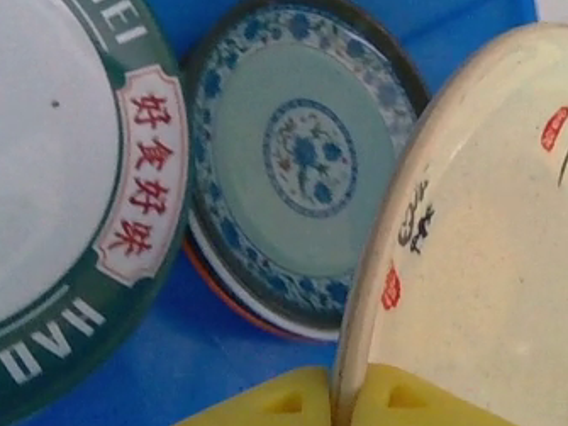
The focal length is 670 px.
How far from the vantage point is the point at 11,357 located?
0.195 meters

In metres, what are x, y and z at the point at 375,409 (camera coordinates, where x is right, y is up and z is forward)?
(0.011, -0.023, 0.079)

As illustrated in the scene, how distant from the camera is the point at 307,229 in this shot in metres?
0.289

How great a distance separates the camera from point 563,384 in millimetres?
159

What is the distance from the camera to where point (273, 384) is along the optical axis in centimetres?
8.7

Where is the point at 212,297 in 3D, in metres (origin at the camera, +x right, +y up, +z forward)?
(-0.028, -0.034, 0.277)

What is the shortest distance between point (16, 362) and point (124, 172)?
70 millimetres

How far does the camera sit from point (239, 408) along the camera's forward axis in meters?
0.081

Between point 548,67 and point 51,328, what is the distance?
0.511ft

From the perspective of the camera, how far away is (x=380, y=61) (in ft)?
1.054

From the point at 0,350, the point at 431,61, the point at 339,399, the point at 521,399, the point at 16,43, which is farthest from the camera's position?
the point at 431,61

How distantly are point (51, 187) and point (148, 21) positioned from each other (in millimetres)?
68

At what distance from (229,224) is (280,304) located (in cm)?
3.7

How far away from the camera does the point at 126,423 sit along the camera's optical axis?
0.252 m

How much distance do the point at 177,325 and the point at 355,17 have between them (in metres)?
0.160

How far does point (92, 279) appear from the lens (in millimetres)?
216

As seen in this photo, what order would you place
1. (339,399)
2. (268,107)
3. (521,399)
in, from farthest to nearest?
1. (268,107)
2. (521,399)
3. (339,399)

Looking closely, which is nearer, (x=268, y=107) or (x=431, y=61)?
(x=268, y=107)

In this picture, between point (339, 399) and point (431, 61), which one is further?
point (431, 61)

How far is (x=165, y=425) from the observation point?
260mm

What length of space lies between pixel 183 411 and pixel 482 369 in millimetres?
157

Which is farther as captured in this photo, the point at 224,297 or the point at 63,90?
the point at 224,297

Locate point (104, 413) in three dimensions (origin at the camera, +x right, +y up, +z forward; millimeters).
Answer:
(-63, -70, 248)
